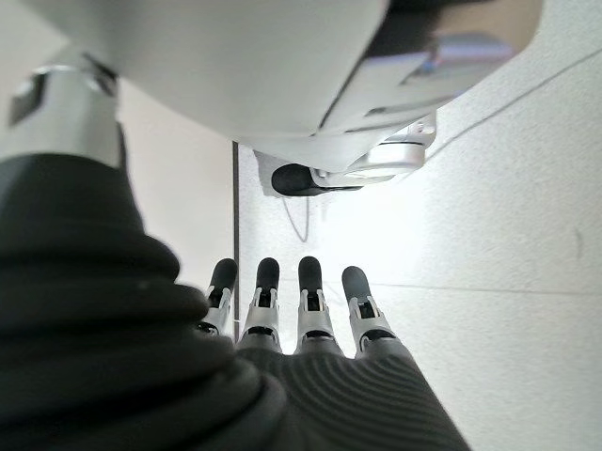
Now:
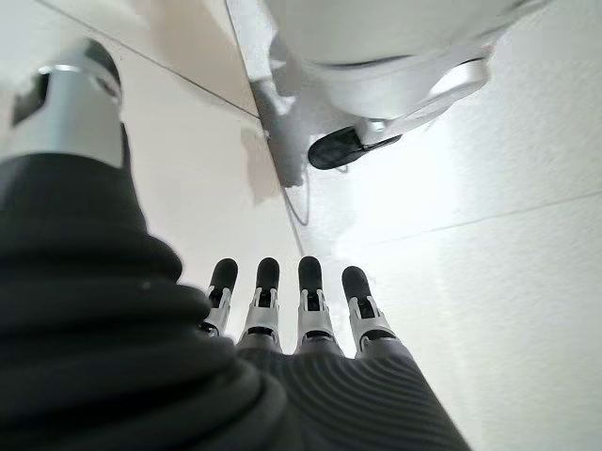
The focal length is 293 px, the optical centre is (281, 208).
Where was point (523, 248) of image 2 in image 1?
[444, 324]
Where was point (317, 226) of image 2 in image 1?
[262, 249]
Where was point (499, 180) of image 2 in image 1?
[438, 254]
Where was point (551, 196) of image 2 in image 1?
[480, 282]
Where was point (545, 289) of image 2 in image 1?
[454, 369]
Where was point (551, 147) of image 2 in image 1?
[491, 237]
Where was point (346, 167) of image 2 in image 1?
[305, 200]
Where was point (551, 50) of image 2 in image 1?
[513, 148]
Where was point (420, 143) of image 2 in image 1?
[378, 198]
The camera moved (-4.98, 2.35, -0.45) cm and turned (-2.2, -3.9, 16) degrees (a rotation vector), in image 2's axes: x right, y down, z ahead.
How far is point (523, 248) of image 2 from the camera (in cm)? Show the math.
Match in image 1: (444, 324)
Lens distortion: too large to triangulate
Depth ~ 53.1 cm
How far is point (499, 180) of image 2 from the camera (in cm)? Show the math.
Match in image 1: (438, 254)
Lens distortion: too large to triangulate
Depth ~ 52.5 cm
